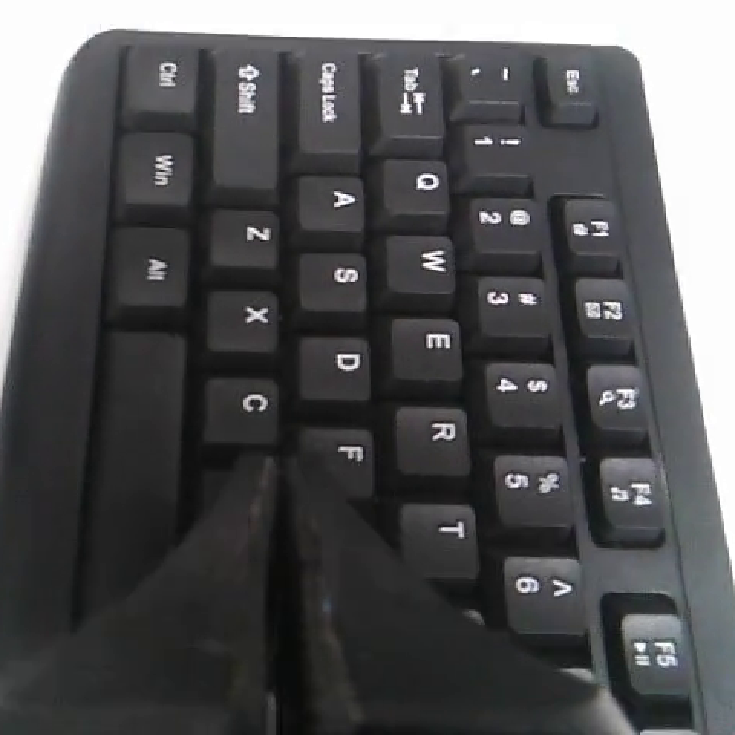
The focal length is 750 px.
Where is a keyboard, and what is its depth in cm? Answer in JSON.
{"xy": [375, 256], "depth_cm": 16.5}
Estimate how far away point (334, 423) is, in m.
0.153
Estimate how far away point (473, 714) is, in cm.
5.1
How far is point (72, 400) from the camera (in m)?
0.154
